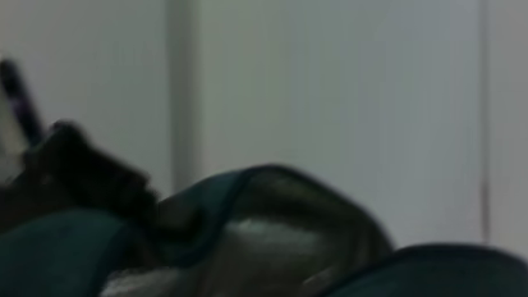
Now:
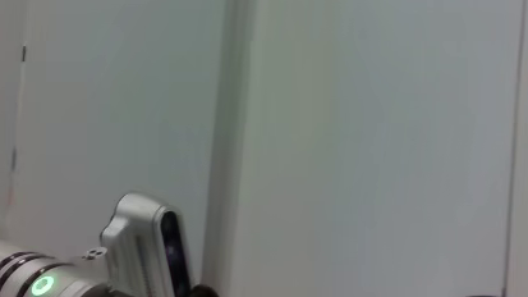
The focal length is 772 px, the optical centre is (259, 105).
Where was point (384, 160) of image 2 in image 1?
[346, 55]
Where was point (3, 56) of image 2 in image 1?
out of view
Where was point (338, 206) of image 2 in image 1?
[302, 111]
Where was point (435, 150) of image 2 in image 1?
[401, 37]
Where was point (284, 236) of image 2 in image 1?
[251, 147]
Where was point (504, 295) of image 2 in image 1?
[488, 196]
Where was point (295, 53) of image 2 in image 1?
out of view
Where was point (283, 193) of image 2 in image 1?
[246, 102]
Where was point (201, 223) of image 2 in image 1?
[169, 140]
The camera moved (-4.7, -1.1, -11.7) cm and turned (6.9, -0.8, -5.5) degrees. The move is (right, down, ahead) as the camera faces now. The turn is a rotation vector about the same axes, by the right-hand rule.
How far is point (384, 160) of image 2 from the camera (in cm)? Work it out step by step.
Match in image 1: (346, 55)
Lens distortion: small
Without the rotation = (346, 55) rotated by (-6.9, 0.8, 5.5) degrees = (357, 157)
Shift in x = 357 - 384 = -27 px
Pixels from centre = 357 - 259 = 98 px
Depth = (focal length * move right - pixels from centre * move ahead) / shift = (772 * (-4.7) - 98 * (-11.7)) / (-27) = (-3628.4 - (-1146.6)) / (-27) = -2481.8 / (-27) = 91.9 cm
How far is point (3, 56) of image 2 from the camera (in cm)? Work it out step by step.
Match in image 1: out of view, so can't triangulate
Depth ≈ 152.0 cm
